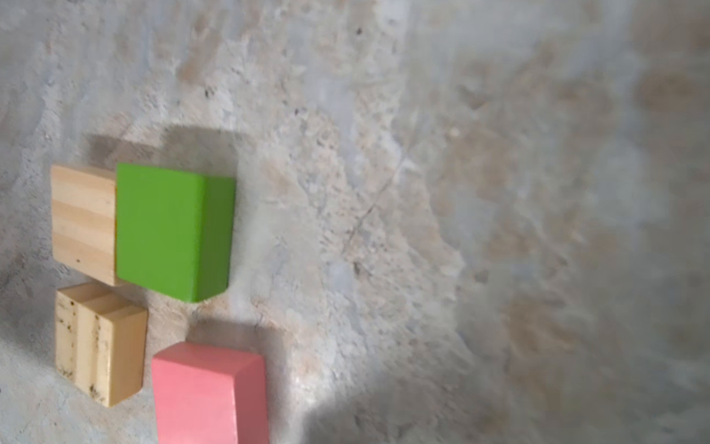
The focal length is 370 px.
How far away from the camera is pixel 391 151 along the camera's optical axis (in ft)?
0.280

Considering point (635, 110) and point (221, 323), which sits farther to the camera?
point (221, 323)

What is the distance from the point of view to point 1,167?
13.2 cm

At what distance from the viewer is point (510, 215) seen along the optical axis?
0.079m

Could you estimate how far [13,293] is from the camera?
0.449 feet

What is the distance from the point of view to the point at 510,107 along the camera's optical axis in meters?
0.079

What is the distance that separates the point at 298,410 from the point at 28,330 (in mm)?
135

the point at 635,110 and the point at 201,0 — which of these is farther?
the point at 201,0

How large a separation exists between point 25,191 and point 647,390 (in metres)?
0.195

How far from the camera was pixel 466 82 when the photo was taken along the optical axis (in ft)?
0.264

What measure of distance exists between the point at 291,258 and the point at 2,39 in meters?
0.142

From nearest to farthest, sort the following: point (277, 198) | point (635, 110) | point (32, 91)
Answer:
point (635, 110)
point (277, 198)
point (32, 91)

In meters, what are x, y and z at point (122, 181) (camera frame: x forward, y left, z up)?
(0.091, 0.062, 0.010)

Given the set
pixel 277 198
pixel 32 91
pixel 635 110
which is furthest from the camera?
pixel 32 91

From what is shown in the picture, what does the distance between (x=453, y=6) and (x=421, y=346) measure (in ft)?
0.210

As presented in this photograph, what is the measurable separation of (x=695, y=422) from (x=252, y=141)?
10.1 cm

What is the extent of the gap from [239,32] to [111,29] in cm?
4.8

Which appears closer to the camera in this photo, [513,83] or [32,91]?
[513,83]

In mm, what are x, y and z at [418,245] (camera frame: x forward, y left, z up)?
(85, -13, -5)

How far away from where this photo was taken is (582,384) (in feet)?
0.252

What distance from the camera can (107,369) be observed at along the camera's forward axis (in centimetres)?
10.0

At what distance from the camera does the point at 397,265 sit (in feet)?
0.282

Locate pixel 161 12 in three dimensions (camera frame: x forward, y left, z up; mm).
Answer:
(102, 54, 54)
